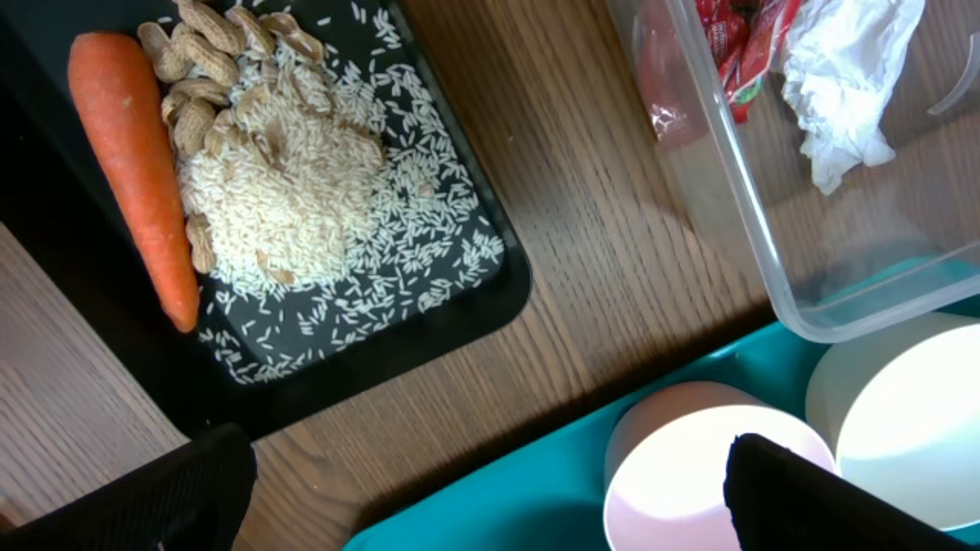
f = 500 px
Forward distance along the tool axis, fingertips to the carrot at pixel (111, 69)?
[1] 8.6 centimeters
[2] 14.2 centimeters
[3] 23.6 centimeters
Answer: 2
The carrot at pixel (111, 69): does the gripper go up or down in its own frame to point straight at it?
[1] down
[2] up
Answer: 2
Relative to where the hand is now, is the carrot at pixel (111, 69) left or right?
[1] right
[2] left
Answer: 2
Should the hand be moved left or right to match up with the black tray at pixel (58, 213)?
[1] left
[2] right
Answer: 1
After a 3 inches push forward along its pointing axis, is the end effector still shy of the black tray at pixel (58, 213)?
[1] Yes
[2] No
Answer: 1
